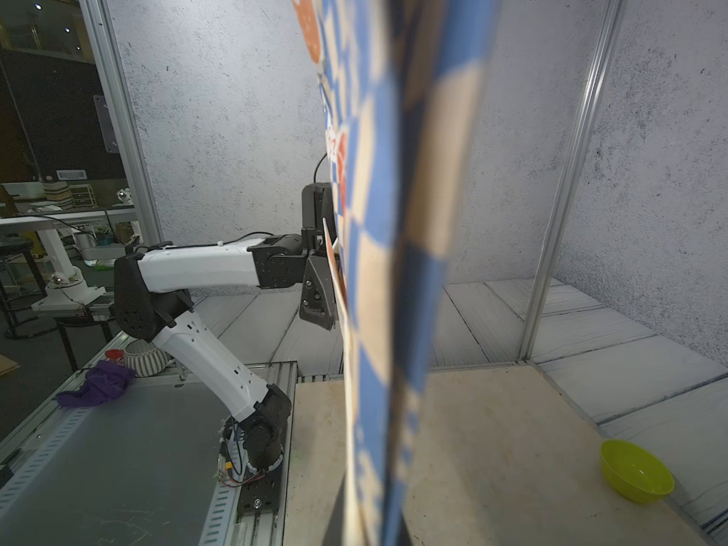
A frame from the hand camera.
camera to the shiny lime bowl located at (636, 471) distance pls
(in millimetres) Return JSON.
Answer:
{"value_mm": 541}
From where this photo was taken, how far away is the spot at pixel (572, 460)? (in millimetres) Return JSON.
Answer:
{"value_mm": 581}
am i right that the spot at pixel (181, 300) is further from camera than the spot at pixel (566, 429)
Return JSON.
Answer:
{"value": false}
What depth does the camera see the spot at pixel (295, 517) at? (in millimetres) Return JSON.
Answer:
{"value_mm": 492}
